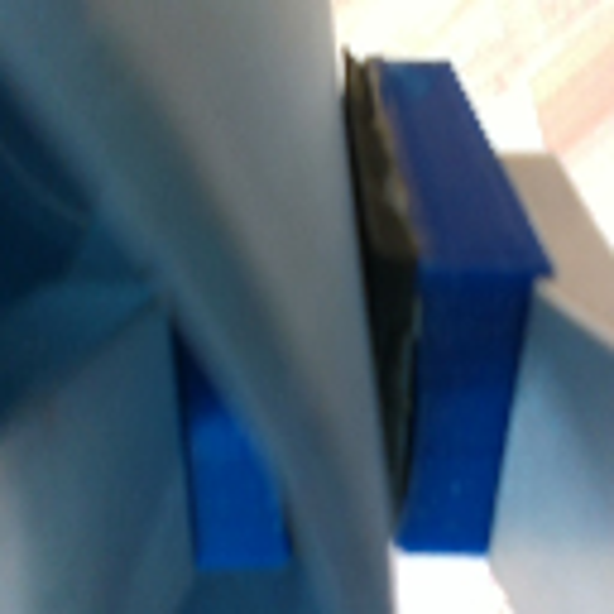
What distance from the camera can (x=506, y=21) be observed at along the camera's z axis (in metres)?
0.252

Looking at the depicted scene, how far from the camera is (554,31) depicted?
0.256 meters

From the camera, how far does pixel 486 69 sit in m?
0.259

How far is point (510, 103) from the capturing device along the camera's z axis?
0.266m

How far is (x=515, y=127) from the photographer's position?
0.886 ft

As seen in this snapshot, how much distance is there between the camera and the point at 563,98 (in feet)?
0.877

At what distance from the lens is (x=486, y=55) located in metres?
0.257

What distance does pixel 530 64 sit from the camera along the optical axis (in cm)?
26.0

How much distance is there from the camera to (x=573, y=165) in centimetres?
28.0
